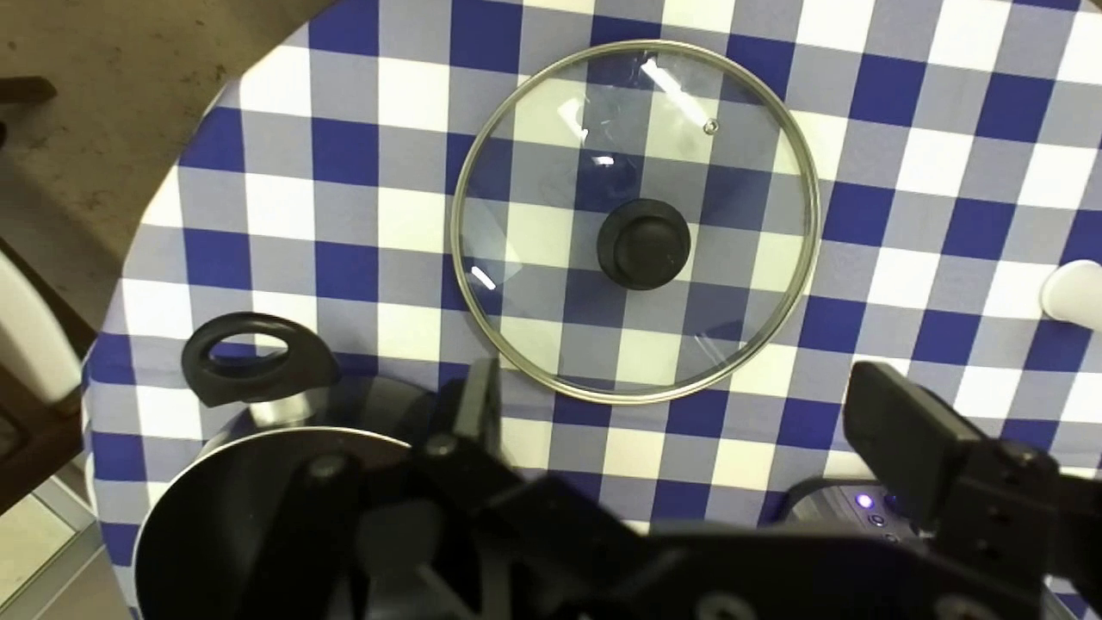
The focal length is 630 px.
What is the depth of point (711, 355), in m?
0.470
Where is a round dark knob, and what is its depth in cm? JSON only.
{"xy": [644, 242], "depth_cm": 38.6}
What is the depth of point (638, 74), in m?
0.405
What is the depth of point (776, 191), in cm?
42.9
